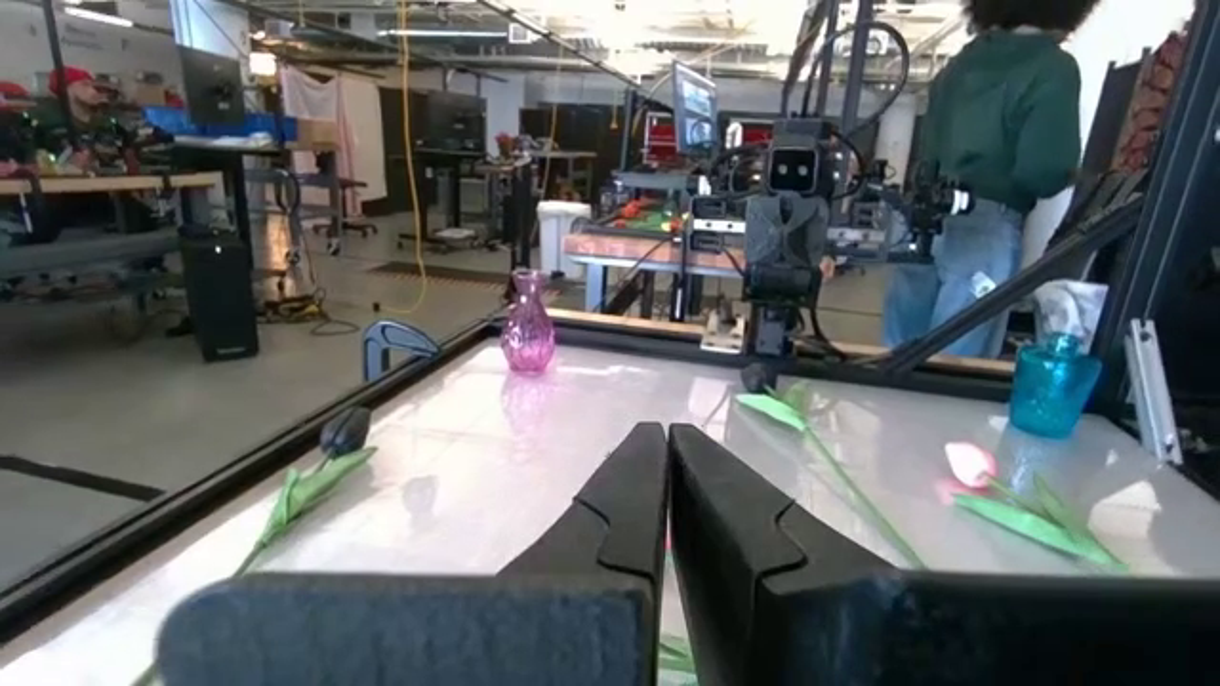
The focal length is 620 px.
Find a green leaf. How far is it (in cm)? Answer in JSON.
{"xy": [1018, 521], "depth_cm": 45.4}
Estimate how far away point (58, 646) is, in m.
0.301
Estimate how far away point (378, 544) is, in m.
0.391
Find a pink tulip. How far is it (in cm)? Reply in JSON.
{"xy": [973, 464], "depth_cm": 54.0}
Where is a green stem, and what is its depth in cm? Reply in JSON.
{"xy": [900, 544], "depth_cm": 42.1}
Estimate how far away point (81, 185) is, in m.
2.727
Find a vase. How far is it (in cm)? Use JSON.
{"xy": [527, 340], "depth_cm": 68.1}
